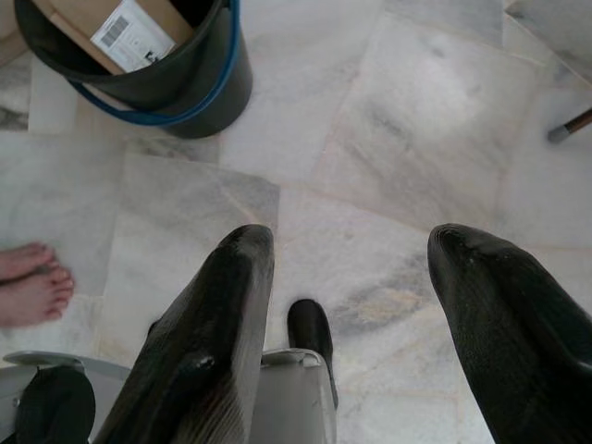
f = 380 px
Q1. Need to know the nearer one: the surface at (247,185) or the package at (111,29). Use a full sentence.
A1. For the surface at (247,185) versus the package at (111,29), closer to the camera is the package at (111,29).

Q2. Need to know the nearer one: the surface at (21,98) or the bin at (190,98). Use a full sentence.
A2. For the surface at (21,98) versus the bin at (190,98), closer to the camera is the bin at (190,98).

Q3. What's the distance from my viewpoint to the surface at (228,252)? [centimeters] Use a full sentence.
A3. The camera sees the surface at (228,252) at a depth of 7.3 centimeters.

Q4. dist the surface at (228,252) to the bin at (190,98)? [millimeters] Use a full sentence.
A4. The surface at (228,252) and the bin at (190,98) are 529 millimeters apart.

